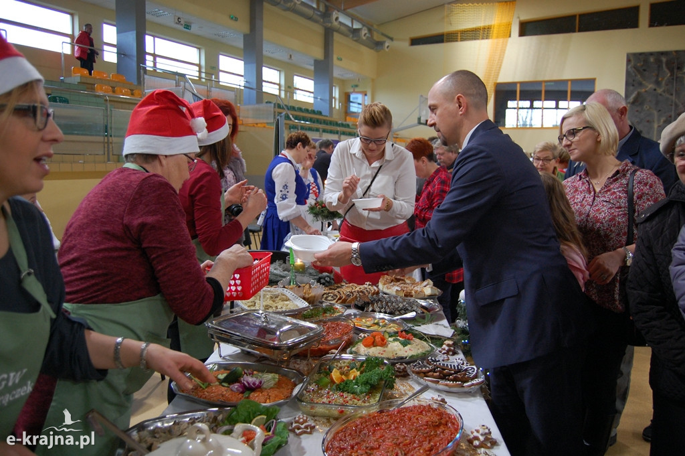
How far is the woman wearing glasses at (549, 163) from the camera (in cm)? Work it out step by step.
Edge pixels: (537, 144), (563, 179)
Physical size ~ 39.0 cm
Size in pixels = sqrt((563 - 537)**2 + (179 - 144)**2) = 44 px
Focal length ~ 490 px
Distance from the camera = focal length * physical size / size in pixels = 490 * 39.0 / 44 = 434.3 cm
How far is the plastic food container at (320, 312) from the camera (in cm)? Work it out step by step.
Edge pixels: (296, 318), (345, 307)
Physical size ~ 21.4 cm
Size in pixels = sqrt((345 - 296)**2 + (318 - 307)**2) = 50 px
Distance from the camera = focal length * physical size / size in pixels = 490 * 21.4 / 50 = 209.7 cm
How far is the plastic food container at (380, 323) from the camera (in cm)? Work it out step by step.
Edge pixels: (350, 321), (406, 326)
Physical size ~ 23.0 cm
Size in pixels = sqrt((406 - 350)**2 + (326 - 321)**2) = 56 px
Distance from the camera = focal length * physical size / size in pixels = 490 * 23.0 / 56 = 201.2 cm
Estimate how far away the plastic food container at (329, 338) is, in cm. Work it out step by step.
Edge pixels: (298, 353), (353, 324)
Physical size ~ 22.9 cm
Size in pixels = sqrt((353 - 298)**2 + (353 - 324)**2) = 62 px
Distance from the camera = focal length * physical size / size in pixels = 490 * 22.9 / 62 = 181.0 cm
